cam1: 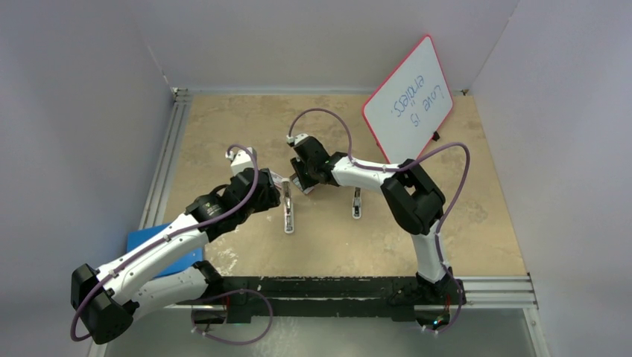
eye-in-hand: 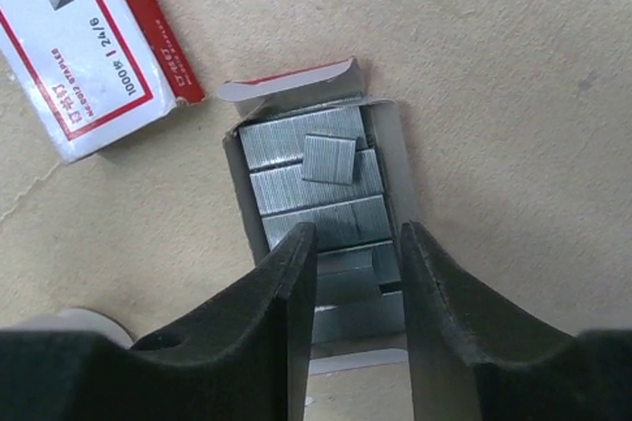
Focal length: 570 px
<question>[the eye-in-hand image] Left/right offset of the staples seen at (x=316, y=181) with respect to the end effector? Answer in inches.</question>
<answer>left by 0.4</answer>
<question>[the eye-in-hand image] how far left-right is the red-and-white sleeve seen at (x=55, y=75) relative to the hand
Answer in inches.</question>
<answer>left by 3.0</answer>
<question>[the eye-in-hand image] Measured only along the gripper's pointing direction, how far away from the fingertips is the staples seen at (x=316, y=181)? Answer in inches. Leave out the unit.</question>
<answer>0.4</answer>
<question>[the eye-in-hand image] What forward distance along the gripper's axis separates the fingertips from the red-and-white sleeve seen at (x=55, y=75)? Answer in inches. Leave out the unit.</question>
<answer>1.0</answer>
